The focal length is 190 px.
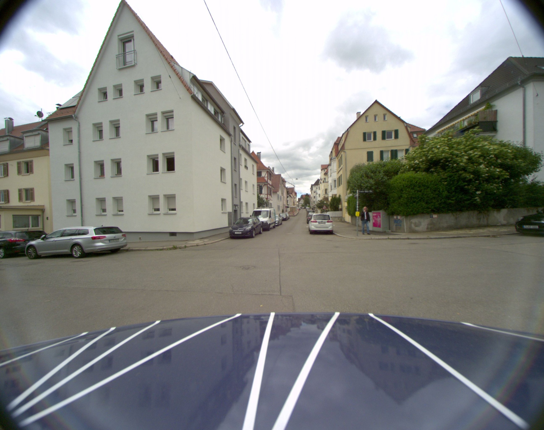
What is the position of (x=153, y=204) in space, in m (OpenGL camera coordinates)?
(-8.51, 0.88, -13.54)

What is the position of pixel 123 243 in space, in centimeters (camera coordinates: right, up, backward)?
(-772, -135, -984)

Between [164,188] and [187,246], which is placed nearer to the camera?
[187,246]

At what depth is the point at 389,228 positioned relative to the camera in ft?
43.5

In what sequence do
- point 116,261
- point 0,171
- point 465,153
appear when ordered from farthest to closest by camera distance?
1. point 0,171
2. point 465,153
3. point 116,261

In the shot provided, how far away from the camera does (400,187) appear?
11.4 m

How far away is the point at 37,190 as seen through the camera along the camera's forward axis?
20038 millimetres

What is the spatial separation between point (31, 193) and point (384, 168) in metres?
33.9

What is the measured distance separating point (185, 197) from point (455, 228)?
54.9 ft

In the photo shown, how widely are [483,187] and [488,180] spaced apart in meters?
0.85

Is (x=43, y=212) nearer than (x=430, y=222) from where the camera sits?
No

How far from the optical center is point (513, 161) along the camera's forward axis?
10.2 meters

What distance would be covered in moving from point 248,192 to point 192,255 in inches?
641

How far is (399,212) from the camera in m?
11.7

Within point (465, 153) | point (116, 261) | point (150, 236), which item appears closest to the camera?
point (116, 261)

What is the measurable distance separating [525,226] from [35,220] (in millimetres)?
37413

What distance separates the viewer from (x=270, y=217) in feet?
63.4

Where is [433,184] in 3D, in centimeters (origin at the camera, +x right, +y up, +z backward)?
(917, 187, -1089)

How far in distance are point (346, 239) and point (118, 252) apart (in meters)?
12.9

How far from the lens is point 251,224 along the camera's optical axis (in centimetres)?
1423

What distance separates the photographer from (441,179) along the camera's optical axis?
11.1 metres

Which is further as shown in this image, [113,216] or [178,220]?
[113,216]

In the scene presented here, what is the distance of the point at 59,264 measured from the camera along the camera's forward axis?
828cm
